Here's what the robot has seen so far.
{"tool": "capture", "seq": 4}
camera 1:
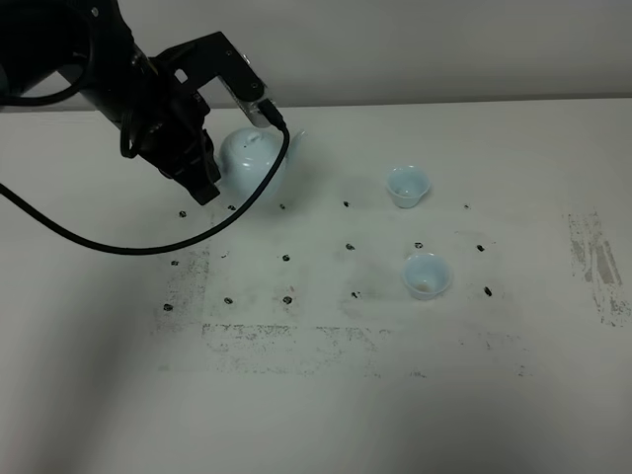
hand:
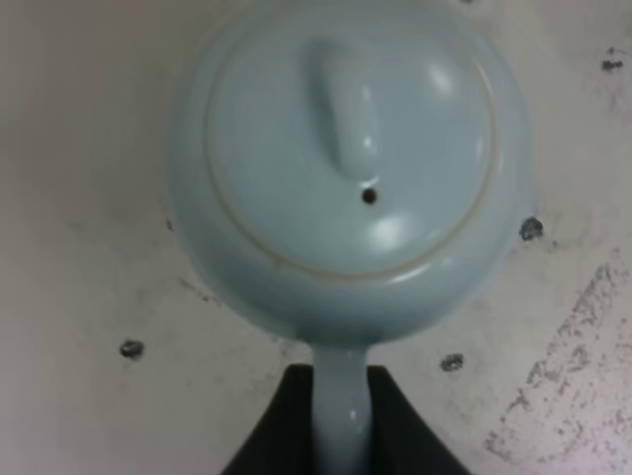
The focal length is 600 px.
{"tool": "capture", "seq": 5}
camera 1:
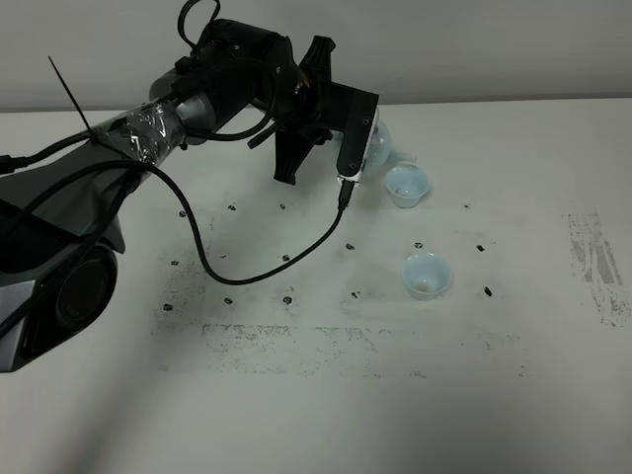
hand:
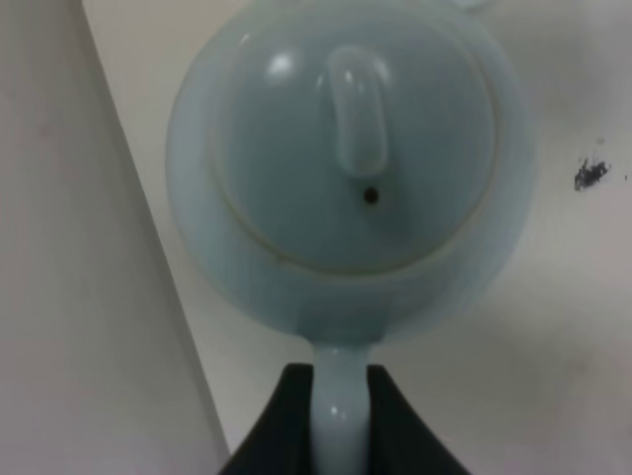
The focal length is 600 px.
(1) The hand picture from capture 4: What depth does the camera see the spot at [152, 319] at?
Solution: 28.8 cm.
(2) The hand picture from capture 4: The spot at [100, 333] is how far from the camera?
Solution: Estimated at 29.0 cm.
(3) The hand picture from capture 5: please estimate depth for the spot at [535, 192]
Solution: About 19.2 cm from the camera.
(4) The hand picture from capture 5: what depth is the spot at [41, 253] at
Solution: About 36.1 cm from the camera.
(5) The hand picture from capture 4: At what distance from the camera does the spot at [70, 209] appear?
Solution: About 28.9 cm from the camera.
